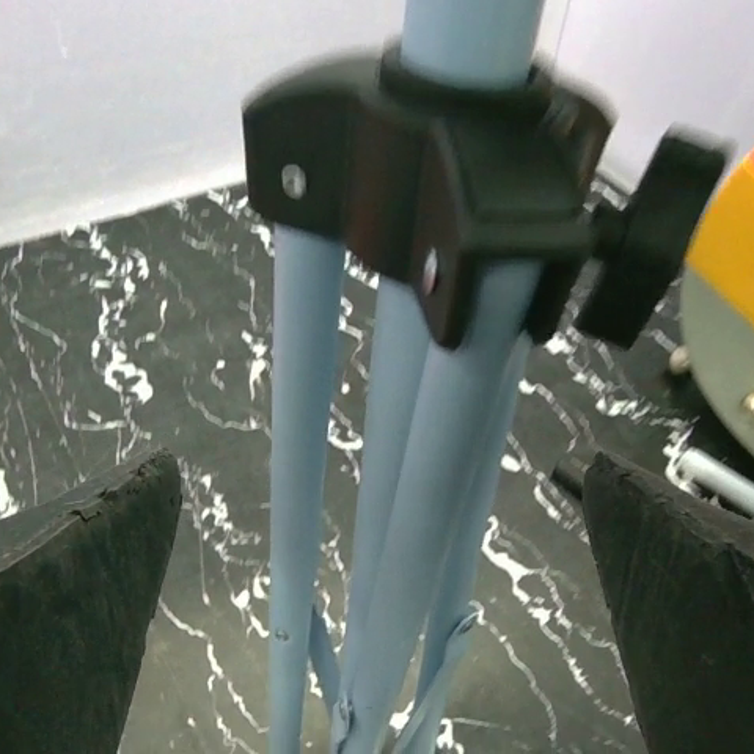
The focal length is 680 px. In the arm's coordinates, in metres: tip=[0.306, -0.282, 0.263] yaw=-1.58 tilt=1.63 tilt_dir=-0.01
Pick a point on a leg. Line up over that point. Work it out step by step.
Leg: pixel (308, 258)
Going straight down, the gripper lands at: (380, 464)
Offset right in the picture: about -0.019 m
Offset up in the picture: about 0.013 m
Picture right, in the arm's axes = (cos(yaw), sin(yaw)) = (cos(-1.58), sin(-1.58)) = (-0.009, -1.000)
Picture up, in the arm's axes = (-sin(yaw), cos(yaw)) = (1.000, -0.009)
Move = offset right * picture right + offset up * picture up = -0.019 * (-0.009, -1.000) + 0.013 * (1.000, -0.009) = (0.013, 0.019) m
Target = tip + move = (0.306, -0.282) + (0.013, 0.019) = (0.319, -0.263) m
Distance to move = sqrt(0.013^2 + 0.019^2) = 0.023 m
Already lined up (within 0.02 m)? 0.023 >= 0.02, so no
